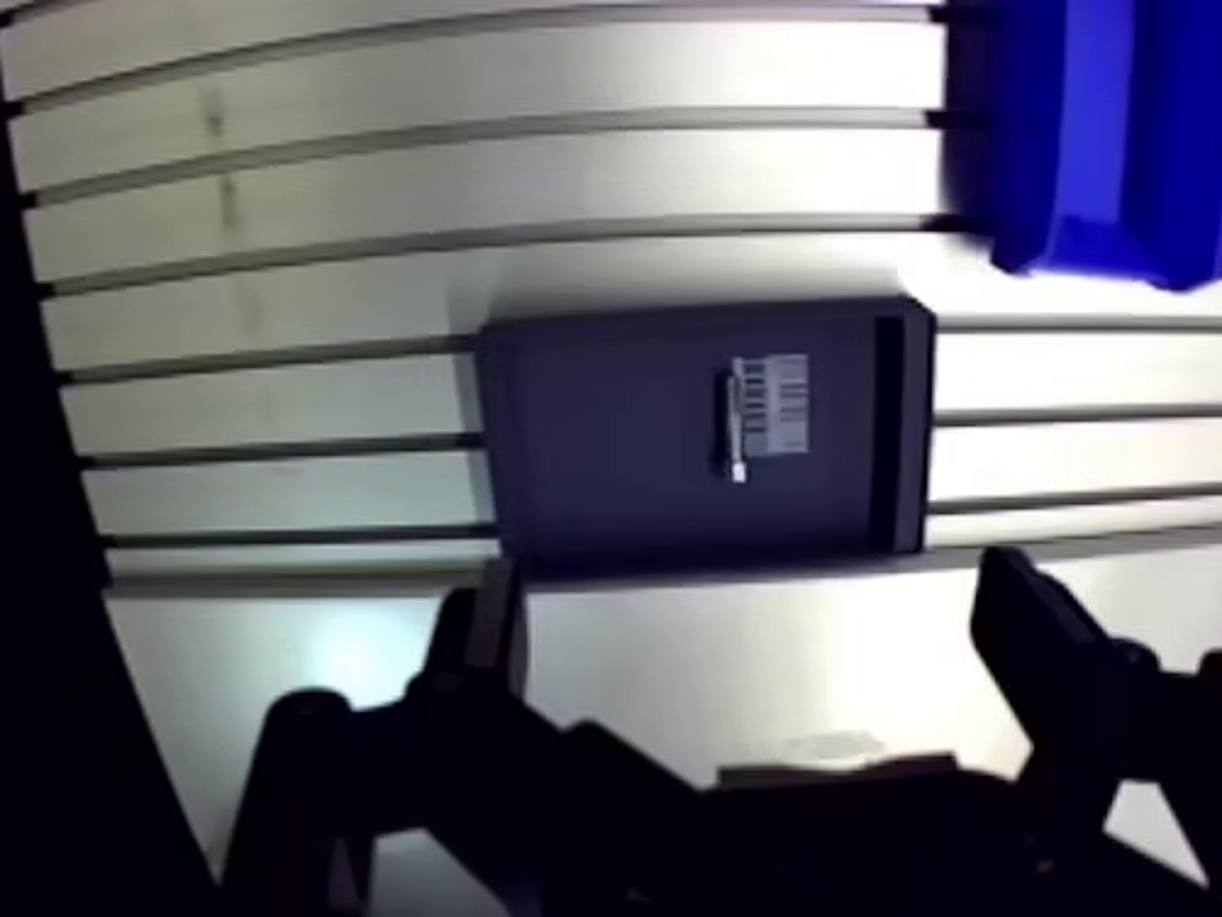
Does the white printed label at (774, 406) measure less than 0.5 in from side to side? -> no
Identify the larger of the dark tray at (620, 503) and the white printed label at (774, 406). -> the dark tray
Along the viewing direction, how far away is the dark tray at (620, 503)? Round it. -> 18 in
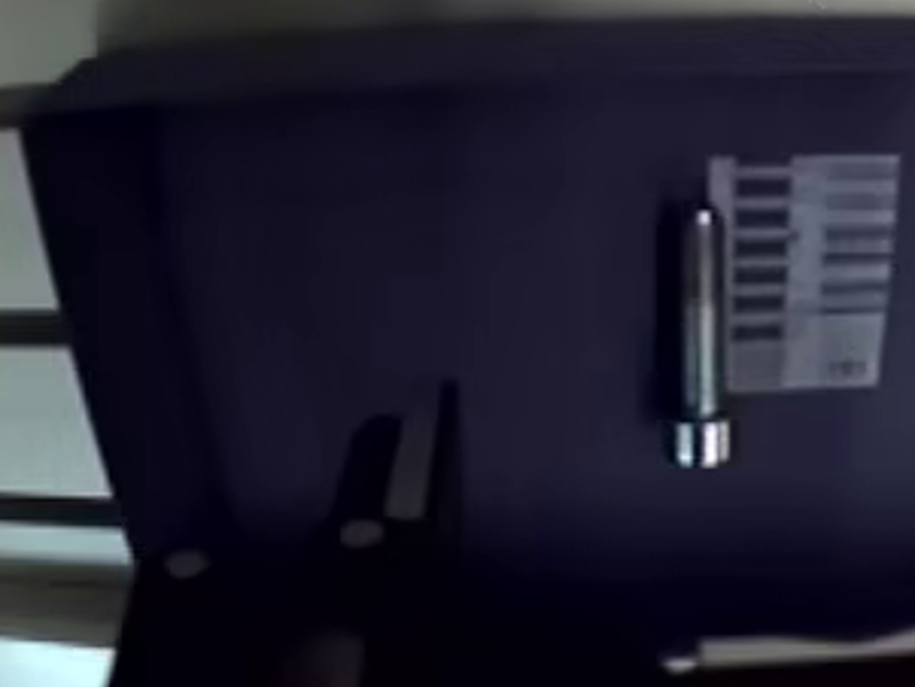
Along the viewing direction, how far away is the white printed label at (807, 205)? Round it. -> 8 in
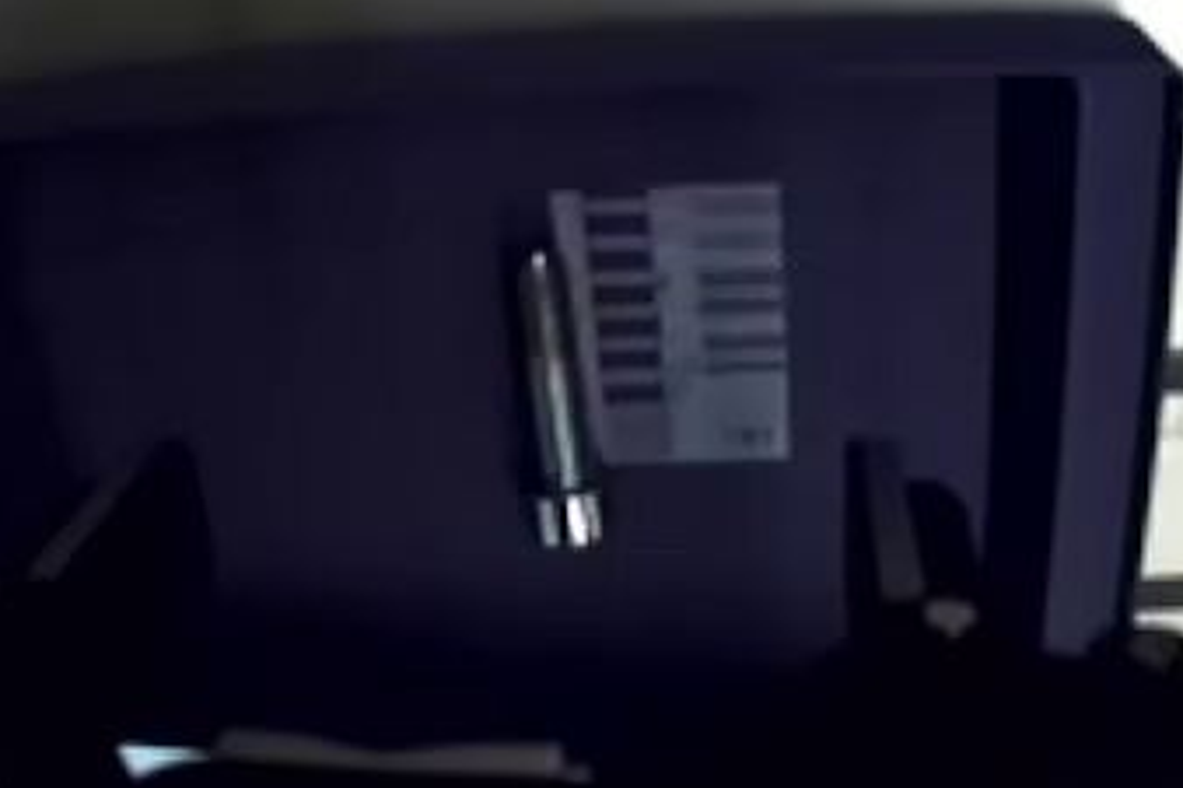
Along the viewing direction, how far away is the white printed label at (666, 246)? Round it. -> 8 in
